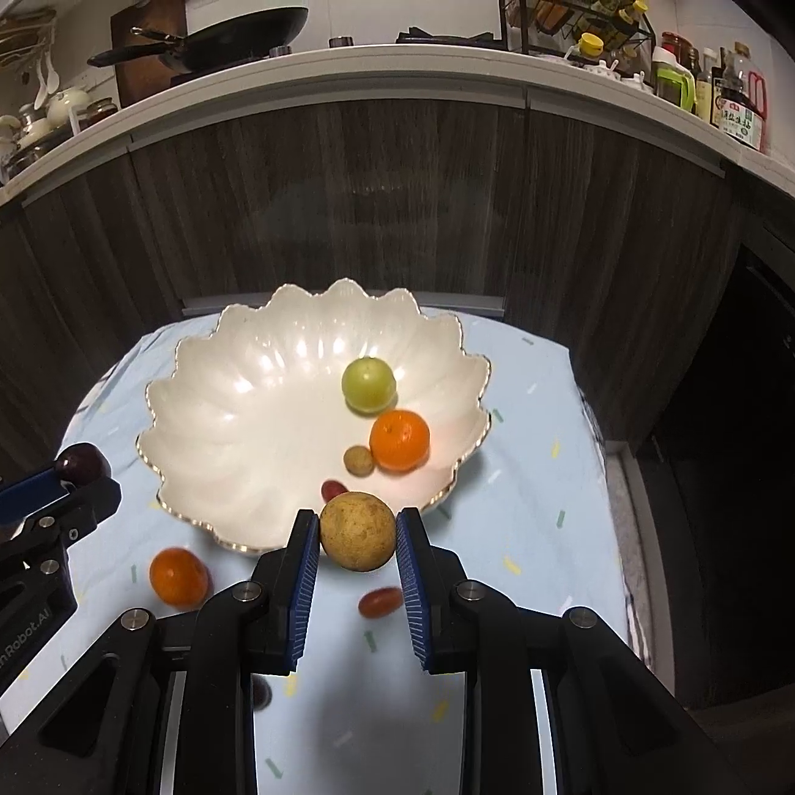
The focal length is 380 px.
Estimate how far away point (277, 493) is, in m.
0.29
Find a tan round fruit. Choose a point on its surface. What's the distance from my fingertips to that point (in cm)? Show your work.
Where the fingertips would meet: at (359, 525), depth ≈ 12.9 cm
Tan round fruit: at (357, 531), depth ≈ 11.0 cm
Forward = object depth - fingertip depth = 11.0 - 12.9 = -1.9 cm
Right of the fingertips ≈ -0.1 cm
Down from the fingertips ≈ -0.3 cm
Total distance = √(forward² + right² + down²) = √((-1.9)² + (-0.1)² + (-0.3)²) = 1.9 cm
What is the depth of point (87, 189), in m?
0.45
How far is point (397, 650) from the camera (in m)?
0.21
